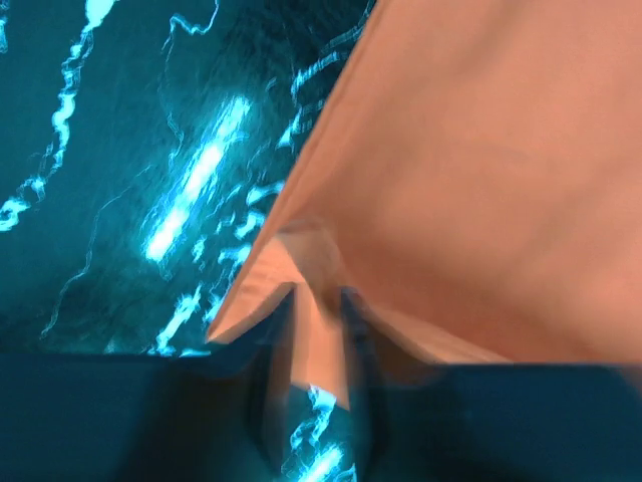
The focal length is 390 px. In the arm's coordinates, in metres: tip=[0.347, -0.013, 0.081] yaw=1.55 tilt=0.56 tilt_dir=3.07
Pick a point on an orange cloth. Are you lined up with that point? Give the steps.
Orange cloth: pixel (466, 171)
Spot straight below the gripper: (315, 246)
Error right in the image ≈ 0.076 m
Error up in the image ≈ 0.041 m
Image right, in the arm's axes = (cos(yaw), sin(yaw)) = (cos(1.55), sin(1.55)) = (0.021, 1.000)
Image up, in the arm's axes = (-sin(yaw), cos(yaw)) = (-1.000, 0.021)
Move = error right × image right + error up × image up = 0.076 × (0.021, 1.000) + 0.041 × (-1.000, 0.021) = (-0.039, 0.077) m
Target = tip + move = (0.347, -0.013) + (-0.039, 0.077) = (0.308, 0.064) m
Length of the move = √((-0.039)² + 0.077²) = 0.086 m
Lined up (within 0.02 m)? 0.086 ≥ 0.02, so no
